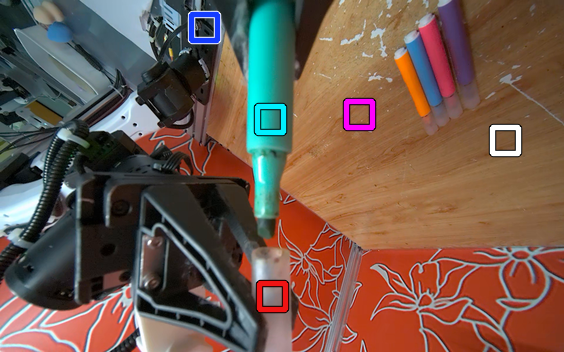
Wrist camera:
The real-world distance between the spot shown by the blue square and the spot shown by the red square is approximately 16.6 in.
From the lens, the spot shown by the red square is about 2.8 in away.
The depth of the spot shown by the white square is 11.0 in.
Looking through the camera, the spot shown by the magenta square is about 13.7 in away.
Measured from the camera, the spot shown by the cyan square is 2.2 in away.
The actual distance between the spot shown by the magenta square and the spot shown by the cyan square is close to 13.4 in.
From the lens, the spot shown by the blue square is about 13.7 in away.
